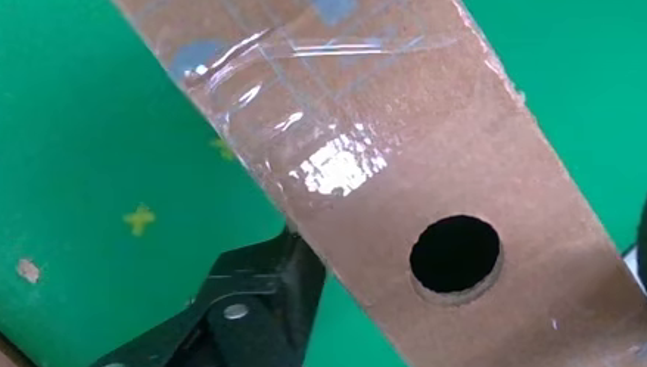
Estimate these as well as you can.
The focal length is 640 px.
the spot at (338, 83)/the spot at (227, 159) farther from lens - The spot at (227, 159)
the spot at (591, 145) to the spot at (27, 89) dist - 31.3 centimeters
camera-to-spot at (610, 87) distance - 37.3 centimeters
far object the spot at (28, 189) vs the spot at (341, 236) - The spot at (28, 189)
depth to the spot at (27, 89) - 34.5 centimeters
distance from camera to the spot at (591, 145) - 38.1 centimeters
